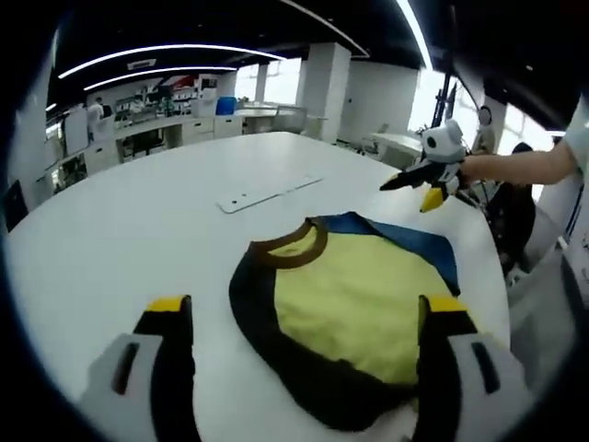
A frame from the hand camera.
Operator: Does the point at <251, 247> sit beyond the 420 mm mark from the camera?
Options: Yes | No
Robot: No
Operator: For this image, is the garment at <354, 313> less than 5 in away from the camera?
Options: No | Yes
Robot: No
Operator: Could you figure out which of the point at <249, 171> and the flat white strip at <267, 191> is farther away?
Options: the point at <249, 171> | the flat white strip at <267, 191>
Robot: the point at <249, 171>
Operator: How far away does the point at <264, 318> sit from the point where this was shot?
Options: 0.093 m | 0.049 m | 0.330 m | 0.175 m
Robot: 0.175 m
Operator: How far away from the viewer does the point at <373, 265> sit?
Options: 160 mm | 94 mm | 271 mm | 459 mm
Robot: 271 mm
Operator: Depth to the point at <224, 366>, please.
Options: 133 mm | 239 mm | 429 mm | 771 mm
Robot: 133 mm
